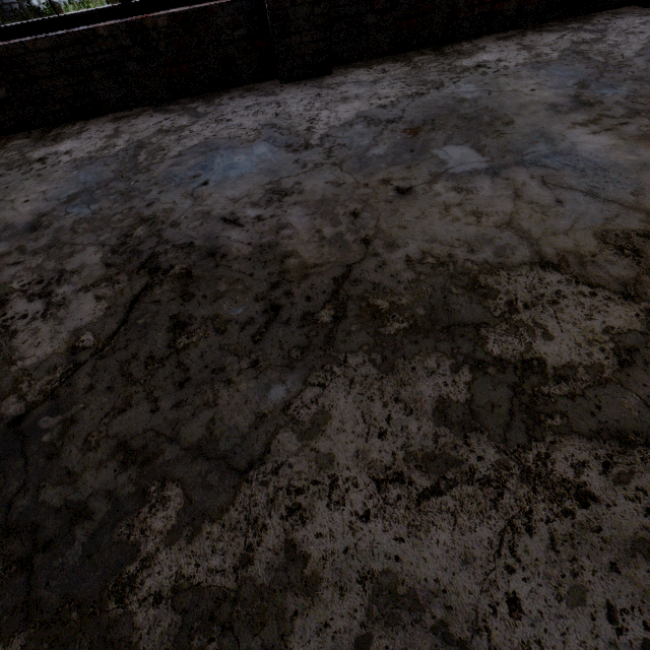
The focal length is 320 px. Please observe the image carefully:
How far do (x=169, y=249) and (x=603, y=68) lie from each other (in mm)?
4222

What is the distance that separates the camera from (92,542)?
118 centimetres

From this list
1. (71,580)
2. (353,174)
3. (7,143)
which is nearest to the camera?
(71,580)

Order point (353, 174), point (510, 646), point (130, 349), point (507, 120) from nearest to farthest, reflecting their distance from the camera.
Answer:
point (510, 646) < point (130, 349) < point (353, 174) < point (507, 120)

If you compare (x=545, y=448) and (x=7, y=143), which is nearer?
(x=545, y=448)

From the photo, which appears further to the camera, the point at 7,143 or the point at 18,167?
the point at 7,143

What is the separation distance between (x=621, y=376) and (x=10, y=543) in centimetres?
246

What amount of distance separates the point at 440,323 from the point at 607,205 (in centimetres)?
139

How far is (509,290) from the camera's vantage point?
1.65m

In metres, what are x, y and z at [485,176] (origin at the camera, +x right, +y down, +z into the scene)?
(1.11, -1.03, 2.25)

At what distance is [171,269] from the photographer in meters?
2.01

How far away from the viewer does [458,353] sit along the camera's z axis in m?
1.47

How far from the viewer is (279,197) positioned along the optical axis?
2348 millimetres

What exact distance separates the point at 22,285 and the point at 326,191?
207 cm

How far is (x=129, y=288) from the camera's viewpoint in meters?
1.94

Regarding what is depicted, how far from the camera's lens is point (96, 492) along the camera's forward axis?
50.4 inches

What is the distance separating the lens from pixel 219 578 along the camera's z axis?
1.08 meters

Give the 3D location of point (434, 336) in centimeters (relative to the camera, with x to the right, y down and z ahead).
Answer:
(52, 6, 154)

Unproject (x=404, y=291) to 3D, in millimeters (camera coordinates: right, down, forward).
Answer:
(421, -174, 1717)

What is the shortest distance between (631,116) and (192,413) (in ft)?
12.2

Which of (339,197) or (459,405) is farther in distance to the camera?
(339,197)

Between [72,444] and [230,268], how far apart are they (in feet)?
3.75

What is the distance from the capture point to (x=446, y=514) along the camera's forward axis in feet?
3.67
